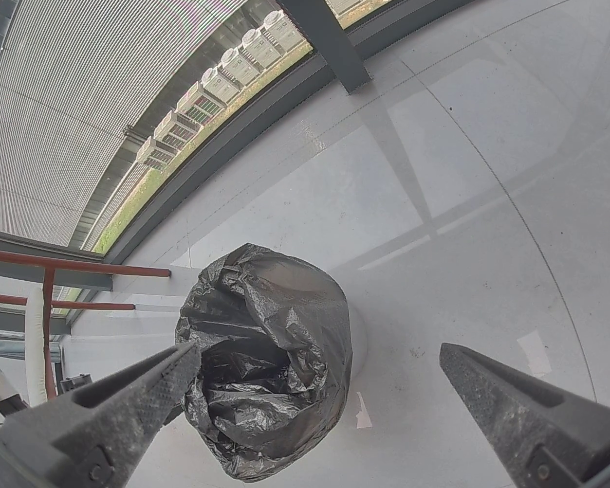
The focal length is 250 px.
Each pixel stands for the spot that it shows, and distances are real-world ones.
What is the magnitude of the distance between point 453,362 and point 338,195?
0.45m

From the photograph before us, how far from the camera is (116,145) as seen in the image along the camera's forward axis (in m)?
0.65

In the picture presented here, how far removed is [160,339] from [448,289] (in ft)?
2.94

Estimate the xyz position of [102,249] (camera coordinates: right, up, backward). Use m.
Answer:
(-1.054, -0.046, -1.127)

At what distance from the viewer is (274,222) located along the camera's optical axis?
59.0 cm

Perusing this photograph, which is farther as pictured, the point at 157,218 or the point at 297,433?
the point at 157,218

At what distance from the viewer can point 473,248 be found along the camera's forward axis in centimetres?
35.2

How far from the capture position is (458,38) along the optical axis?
391mm

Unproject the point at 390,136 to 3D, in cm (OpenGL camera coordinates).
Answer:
(16.7, 21.1, -45.9)

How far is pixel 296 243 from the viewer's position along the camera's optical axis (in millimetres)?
545

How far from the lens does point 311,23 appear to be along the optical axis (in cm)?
36.1

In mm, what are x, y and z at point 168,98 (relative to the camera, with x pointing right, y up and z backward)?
(-376, 386, -578)

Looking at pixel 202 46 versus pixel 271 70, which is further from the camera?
pixel 271 70

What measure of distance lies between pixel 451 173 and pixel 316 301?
0.32 meters

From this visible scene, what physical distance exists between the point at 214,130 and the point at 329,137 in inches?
15.53

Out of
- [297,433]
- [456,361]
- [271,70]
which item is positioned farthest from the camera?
[271,70]

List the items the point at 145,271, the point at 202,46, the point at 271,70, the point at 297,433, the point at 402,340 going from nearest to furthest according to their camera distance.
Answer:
the point at 297,433
the point at 402,340
the point at 202,46
the point at 271,70
the point at 145,271

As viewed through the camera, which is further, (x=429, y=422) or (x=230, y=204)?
(x=230, y=204)

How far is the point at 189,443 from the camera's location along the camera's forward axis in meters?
0.66

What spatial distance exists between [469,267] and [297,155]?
17.39 inches

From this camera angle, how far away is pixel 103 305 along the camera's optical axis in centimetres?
84.4

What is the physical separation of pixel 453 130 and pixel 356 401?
526 mm

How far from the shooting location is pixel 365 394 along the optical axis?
16.23 inches
